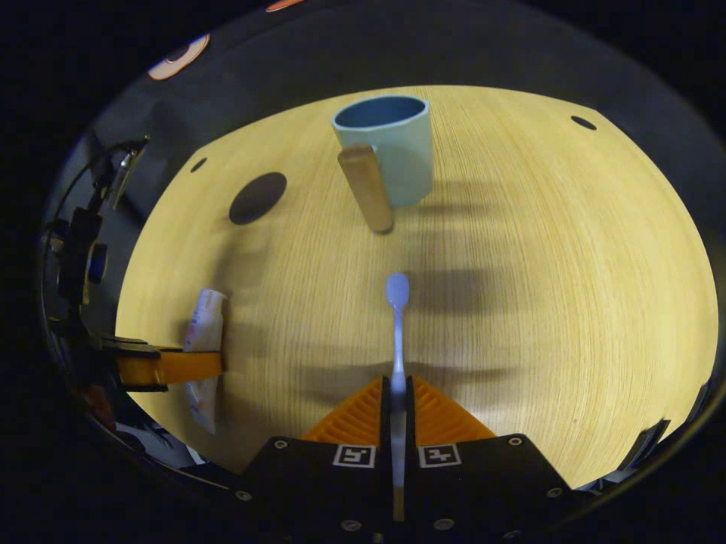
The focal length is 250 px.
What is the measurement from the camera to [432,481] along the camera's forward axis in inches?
1.70

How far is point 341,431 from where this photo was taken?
8.2 centimetres

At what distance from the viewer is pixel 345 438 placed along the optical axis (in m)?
0.076

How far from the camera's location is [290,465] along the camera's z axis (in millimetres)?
52

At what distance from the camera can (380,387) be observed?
0.123m

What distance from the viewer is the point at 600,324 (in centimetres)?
13.8

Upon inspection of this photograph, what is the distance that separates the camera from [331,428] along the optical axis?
0.276 ft

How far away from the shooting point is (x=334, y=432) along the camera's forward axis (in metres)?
0.081

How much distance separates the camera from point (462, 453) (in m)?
0.055
